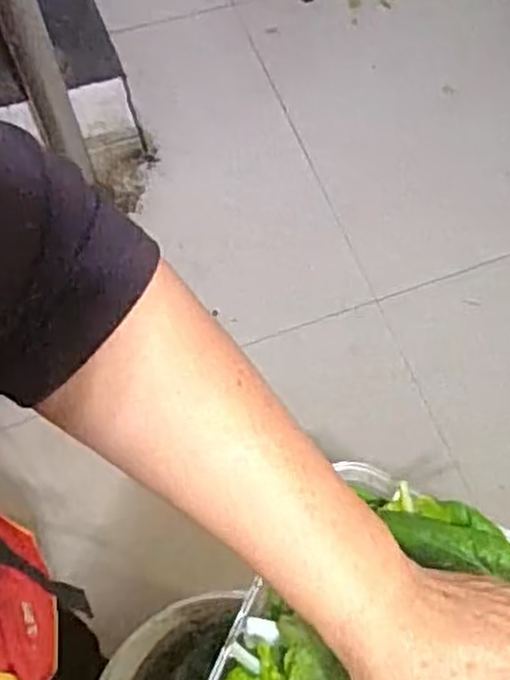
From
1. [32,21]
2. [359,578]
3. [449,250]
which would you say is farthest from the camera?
[449,250]

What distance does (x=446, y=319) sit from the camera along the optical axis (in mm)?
1401

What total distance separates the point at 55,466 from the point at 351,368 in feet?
1.775

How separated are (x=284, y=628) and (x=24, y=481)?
37.15 inches

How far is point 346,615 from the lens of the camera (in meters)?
0.312

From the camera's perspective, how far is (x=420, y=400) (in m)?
1.375

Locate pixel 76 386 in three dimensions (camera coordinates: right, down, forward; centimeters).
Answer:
(-7.0, 1.9, 31.3)

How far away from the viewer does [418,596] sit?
322 millimetres

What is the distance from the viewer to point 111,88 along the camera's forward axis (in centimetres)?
141.0

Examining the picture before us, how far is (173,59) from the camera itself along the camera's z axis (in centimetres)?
170.9

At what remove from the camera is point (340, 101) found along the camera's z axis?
162.3 cm

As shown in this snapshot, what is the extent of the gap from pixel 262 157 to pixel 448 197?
38.5 centimetres

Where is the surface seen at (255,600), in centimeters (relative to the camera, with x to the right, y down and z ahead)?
(0.2, 15.6, 45.3)

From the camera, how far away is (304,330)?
1405mm

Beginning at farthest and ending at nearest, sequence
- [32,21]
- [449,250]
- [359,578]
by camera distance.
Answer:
[449,250] > [32,21] > [359,578]

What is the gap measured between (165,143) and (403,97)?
51.3 cm

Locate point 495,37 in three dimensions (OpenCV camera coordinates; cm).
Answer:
(52.7, -65.5, 162.4)

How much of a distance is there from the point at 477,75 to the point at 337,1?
13.72 inches

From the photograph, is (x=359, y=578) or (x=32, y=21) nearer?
(x=359, y=578)

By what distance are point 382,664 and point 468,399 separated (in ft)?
3.665

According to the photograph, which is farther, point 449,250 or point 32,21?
point 449,250

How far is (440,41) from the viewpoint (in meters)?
1.635
